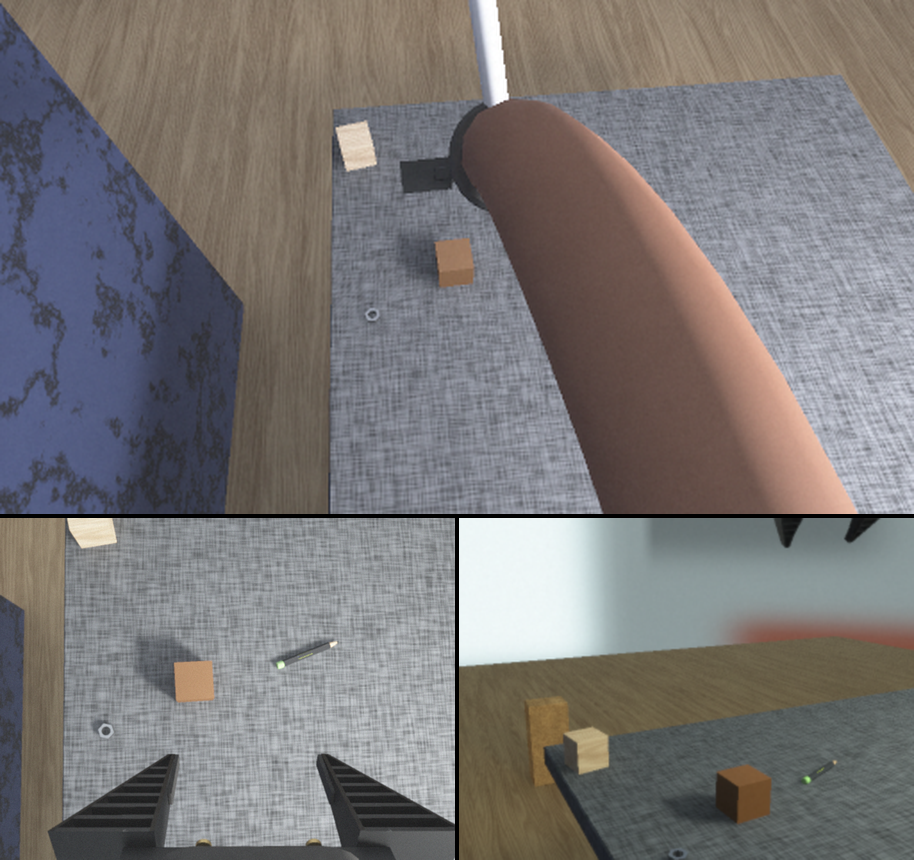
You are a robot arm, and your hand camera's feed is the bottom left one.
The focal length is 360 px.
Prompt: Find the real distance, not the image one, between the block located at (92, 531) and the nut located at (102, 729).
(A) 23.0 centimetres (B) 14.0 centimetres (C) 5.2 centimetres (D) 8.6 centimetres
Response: (A)

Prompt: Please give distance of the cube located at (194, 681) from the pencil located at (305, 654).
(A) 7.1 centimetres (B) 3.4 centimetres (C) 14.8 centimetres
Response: (C)

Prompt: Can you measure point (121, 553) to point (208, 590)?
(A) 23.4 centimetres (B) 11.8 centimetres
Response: (B)

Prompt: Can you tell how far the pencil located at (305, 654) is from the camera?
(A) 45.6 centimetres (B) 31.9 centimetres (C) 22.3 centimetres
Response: (A)

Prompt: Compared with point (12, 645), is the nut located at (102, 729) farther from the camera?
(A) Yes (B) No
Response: (B)

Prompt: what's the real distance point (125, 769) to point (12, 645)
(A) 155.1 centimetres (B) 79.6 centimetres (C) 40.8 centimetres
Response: (B)

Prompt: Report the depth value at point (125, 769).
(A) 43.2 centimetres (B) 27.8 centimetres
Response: (A)

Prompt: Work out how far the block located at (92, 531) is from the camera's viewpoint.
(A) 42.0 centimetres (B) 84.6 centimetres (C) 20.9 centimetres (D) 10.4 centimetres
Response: (A)

